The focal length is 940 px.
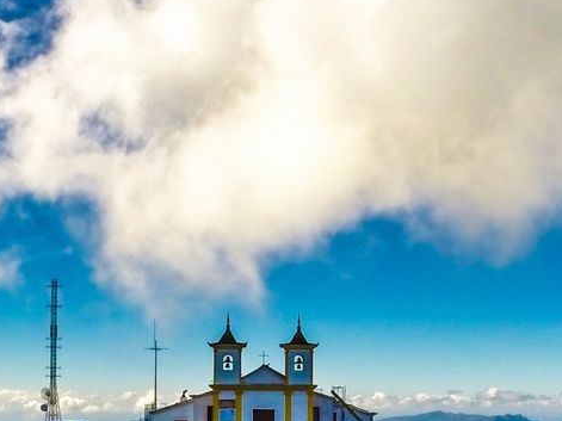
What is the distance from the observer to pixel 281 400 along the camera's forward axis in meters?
53.2

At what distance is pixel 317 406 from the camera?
187ft

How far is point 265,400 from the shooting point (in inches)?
2087

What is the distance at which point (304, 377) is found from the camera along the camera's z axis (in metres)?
53.8

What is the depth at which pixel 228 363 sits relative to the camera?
53.5 meters
